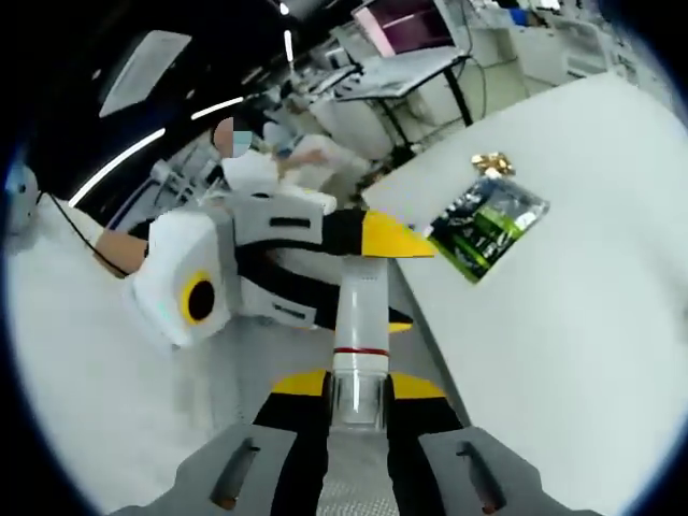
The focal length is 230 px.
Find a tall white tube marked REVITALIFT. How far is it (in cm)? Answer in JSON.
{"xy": [361, 335], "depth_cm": 11.1}
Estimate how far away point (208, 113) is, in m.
2.795
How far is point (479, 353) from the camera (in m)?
0.194
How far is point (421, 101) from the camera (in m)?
1.453
